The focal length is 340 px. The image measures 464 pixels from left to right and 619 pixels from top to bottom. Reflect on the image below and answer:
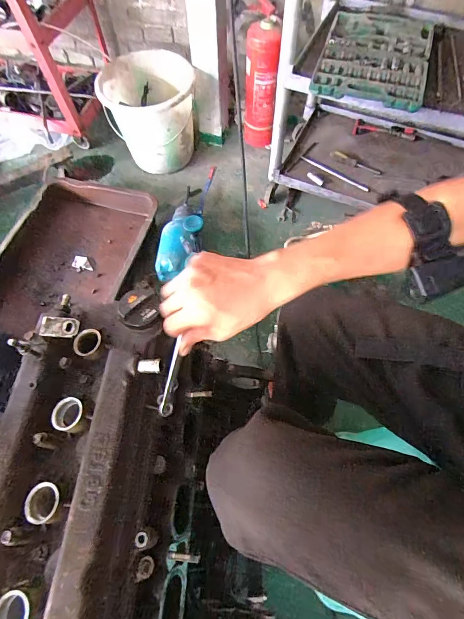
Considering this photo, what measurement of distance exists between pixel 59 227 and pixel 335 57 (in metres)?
1.012

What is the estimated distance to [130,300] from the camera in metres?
0.427

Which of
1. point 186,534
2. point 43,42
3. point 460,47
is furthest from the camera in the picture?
point 43,42

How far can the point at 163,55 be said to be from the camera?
1192 millimetres

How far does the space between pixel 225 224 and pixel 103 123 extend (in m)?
0.704

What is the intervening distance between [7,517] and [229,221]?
3.712ft

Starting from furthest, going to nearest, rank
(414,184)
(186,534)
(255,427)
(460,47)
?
(414,184), (460,47), (186,534), (255,427)

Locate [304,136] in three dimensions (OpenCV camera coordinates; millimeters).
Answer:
(281, -667, 1318)

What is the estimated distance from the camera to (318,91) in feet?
2.865

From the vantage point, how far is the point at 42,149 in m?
1.423

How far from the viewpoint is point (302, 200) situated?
4.248ft

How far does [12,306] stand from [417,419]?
1.134 m

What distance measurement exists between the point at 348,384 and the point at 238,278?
32.0 centimetres

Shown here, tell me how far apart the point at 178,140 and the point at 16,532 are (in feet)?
4.258

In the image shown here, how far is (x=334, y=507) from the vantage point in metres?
0.269

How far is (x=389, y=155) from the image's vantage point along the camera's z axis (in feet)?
4.111

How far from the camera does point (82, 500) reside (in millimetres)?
328

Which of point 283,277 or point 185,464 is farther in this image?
point 185,464

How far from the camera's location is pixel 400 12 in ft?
3.481

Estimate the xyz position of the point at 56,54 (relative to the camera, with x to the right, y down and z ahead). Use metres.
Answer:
(-0.741, -1.076, 1.441)

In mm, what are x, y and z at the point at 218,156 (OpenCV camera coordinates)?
(-58, -651, 1451)

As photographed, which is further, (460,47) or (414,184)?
(414,184)

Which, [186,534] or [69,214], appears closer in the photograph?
[186,534]
